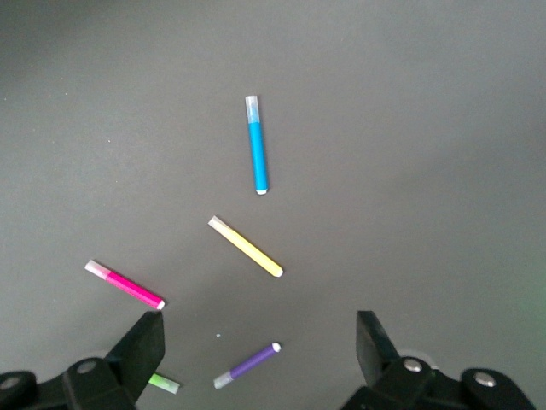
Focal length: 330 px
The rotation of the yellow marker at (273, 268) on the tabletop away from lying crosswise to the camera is 40°.
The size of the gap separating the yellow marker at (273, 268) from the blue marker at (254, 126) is 6.7 cm.
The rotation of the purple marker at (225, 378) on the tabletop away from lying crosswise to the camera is 39°.
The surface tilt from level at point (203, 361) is 0°.
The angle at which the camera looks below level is 75°.
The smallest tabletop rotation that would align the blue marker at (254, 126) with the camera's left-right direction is 84°.
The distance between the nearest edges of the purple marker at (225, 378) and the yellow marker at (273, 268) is 12.1 cm.
